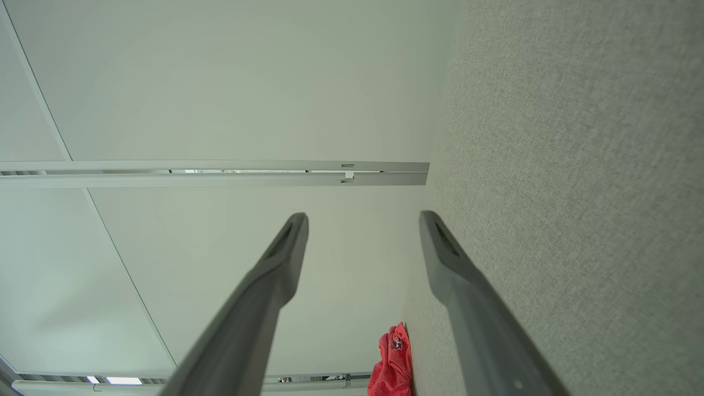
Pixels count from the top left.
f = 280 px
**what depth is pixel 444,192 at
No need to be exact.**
36 centimetres.

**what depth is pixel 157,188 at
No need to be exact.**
83 centimetres.

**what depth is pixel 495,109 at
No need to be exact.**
24 centimetres.

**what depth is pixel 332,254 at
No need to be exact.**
97 centimetres.

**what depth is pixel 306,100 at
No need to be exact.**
71 centimetres.

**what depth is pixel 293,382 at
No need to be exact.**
128 centimetres.

